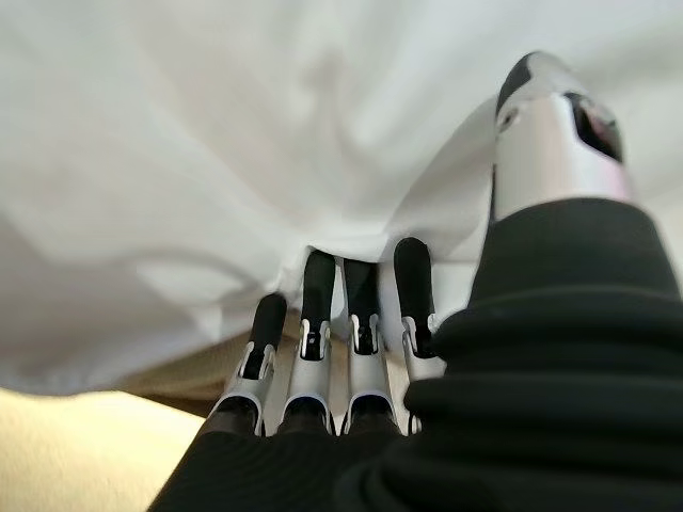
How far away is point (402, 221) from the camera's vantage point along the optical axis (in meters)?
0.122

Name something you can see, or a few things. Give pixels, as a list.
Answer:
- sheet [212, 160]
